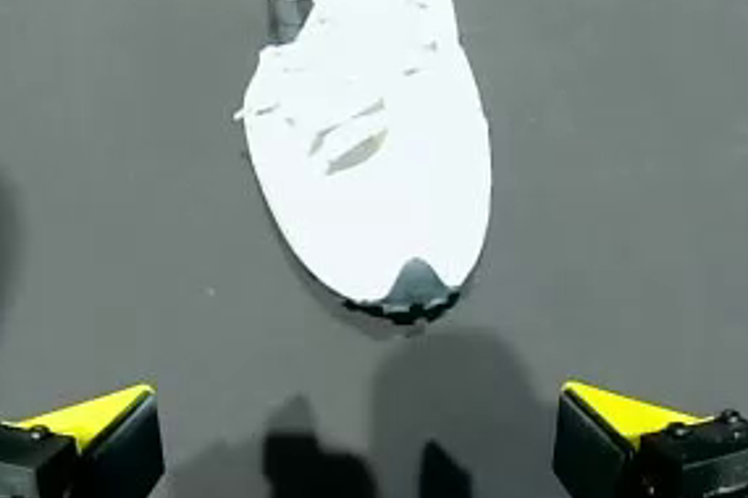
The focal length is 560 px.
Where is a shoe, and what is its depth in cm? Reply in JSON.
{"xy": [363, 66], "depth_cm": 22.0}
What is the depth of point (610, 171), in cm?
27.7
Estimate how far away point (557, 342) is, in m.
0.240
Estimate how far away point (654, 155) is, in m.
0.281
